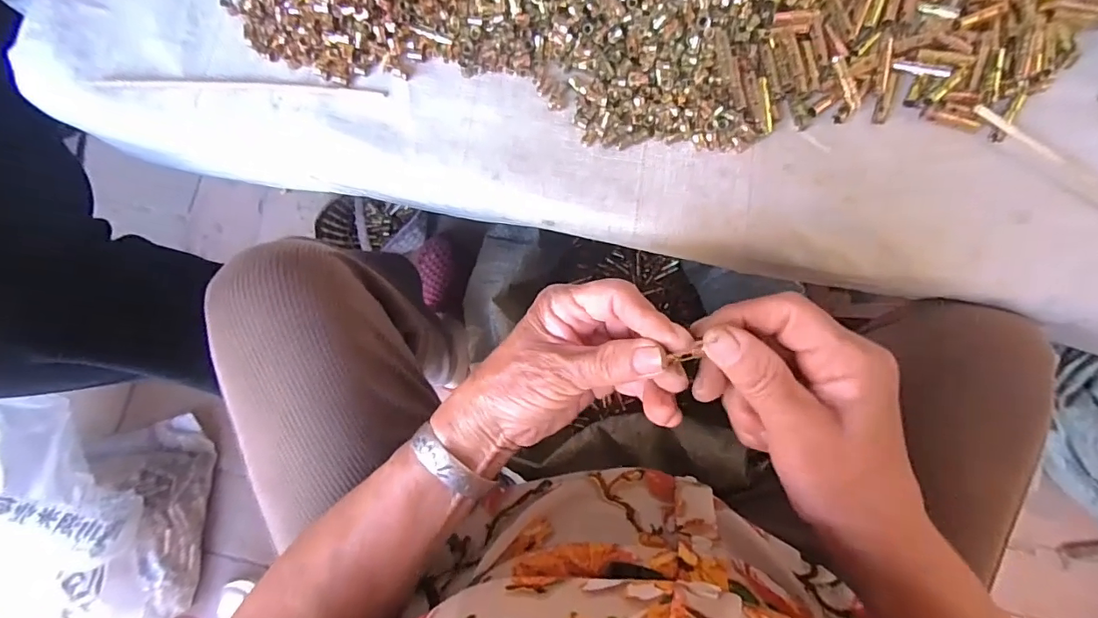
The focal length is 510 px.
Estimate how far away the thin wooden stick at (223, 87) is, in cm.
38.8
